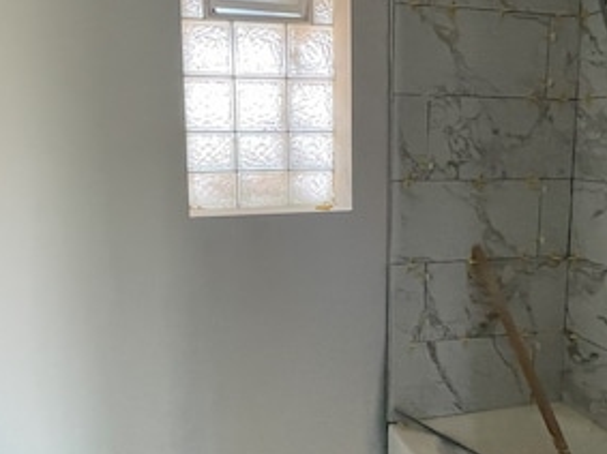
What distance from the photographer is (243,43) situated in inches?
73.0

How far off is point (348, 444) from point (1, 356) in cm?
118

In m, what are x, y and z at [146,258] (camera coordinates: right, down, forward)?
(-0.49, 0.10, 1.74)

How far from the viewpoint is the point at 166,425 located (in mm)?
1828

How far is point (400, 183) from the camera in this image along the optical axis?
185cm

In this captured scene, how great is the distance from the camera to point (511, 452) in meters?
1.99

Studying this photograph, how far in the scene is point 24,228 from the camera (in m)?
1.66

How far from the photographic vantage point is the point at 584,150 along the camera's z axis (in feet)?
6.26

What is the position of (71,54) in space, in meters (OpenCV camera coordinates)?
(-0.66, -0.50, 1.60)

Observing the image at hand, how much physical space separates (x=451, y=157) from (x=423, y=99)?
0.74ft

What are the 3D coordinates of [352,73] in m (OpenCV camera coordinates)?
(0.17, -0.51, 1.78)

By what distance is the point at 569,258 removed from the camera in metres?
2.01

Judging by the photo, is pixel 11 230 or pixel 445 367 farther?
pixel 445 367

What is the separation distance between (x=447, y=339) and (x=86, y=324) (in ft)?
4.01

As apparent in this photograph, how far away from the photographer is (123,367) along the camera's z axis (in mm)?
1772

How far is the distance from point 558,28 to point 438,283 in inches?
39.7

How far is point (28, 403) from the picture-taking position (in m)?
1.73

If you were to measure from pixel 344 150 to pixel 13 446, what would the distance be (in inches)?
55.6

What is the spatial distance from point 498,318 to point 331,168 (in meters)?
0.83
